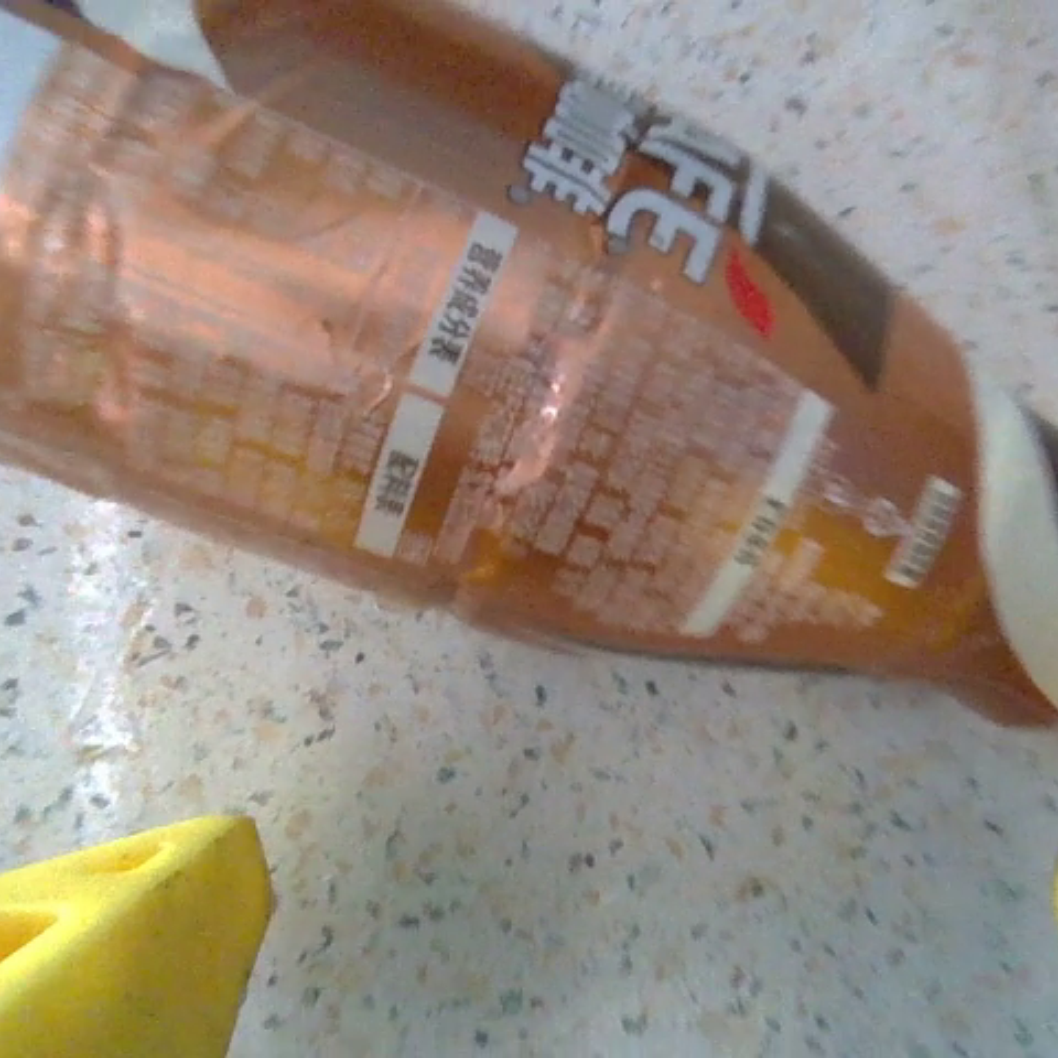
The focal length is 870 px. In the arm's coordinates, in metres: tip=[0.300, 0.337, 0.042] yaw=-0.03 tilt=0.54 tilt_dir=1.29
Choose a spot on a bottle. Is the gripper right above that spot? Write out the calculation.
Bottle: pixel (371, 296)
Where the gripper would land: (628, 794)
Gap right in the picture ≈ -0.027 m
Gap up in the picture ≈ 0.051 m
Picture right, in the arm's axes = (cos(yaw), sin(yaw)) = (cos(-0.03), sin(-0.03)) = (1.000, -0.030)
Picture up, in the arm's axes = (-sin(yaw), cos(yaw)) = (0.030, 1.000)
Move = gap right · picture right + gap up · picture up = -0.027 · (1.000, -0.030) + 0.051 · (0.030, 1.000) = (-0.025, 0.052) m
Goal = tip + move = (0.300, 0.337) + (-0.025, 0.052) = (0.275, 0.389) m
Length of the move = √((-0.025)² + 0.052²) = 0.058 m
Lined up (within 0.02 m)? 0.058 ≥ 0.02, so no
